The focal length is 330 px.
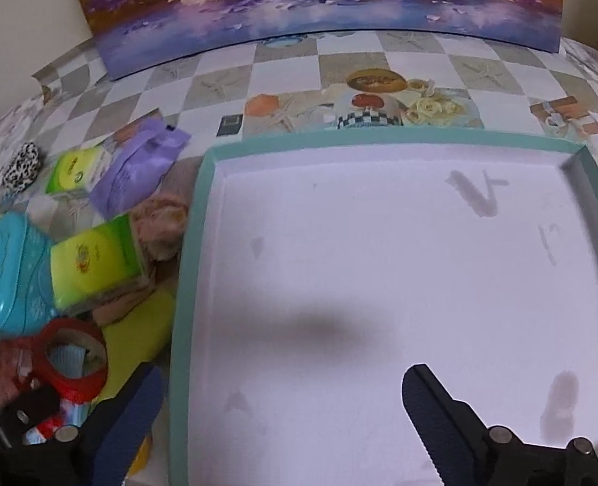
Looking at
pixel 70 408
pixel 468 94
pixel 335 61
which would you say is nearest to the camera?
pixel 70 408

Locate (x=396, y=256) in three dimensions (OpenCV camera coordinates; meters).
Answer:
(0.058, 0.007, 0.192)

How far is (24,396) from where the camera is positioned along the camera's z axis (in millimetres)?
109

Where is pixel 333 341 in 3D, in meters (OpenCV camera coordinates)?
(0.019, 0.054, 0.175)

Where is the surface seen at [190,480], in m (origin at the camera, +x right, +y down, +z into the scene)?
(-0.058, 0.127, 0.136)

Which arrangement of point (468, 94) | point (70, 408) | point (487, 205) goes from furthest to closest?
point (468, 94) → point (487, 205) → point (70, 408)

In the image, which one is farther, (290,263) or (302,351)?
(290,263)

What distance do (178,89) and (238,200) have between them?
182 millimetres

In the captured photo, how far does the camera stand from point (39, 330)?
0.156 m

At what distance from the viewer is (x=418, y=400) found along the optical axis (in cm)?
8.8

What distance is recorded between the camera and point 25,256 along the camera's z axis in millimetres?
153

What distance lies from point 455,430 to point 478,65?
13.35 inches

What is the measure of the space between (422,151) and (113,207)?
0.770ft

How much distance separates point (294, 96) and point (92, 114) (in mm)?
263

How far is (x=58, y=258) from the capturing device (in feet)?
0.579

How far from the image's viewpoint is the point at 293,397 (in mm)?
164

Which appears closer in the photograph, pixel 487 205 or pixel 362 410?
pixel 362 410

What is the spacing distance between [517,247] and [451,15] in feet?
0.931

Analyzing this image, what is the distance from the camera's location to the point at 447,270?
183 mm

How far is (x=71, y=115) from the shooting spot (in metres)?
0.346

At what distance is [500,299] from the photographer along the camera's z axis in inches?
6.69

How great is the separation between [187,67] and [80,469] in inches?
15.31

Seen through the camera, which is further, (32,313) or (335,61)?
(335,61)
